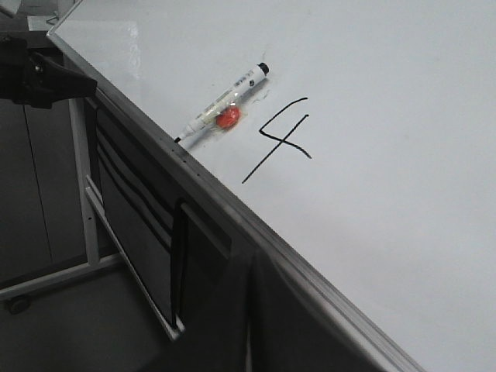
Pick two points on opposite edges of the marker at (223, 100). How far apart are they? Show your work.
Physical size ≈ 13.0 cm
Edge pixels: (174, 141), (266, 66)
Size in the image = √((266 - 174)² + (141 - 66)²) = 119 px
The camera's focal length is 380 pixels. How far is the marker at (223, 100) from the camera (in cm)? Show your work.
Distance from the camera = focal length × physical size / size in the image = 380 × 13.0 / 119 = 41.5 cm
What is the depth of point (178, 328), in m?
0.650
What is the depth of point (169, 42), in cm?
58.2
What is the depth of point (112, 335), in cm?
113.1
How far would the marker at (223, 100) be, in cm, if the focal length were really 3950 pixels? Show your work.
Distance from the camera = focal length × physical size / size in the image = 3950 × 13.0 / 119 = 431.5 cm
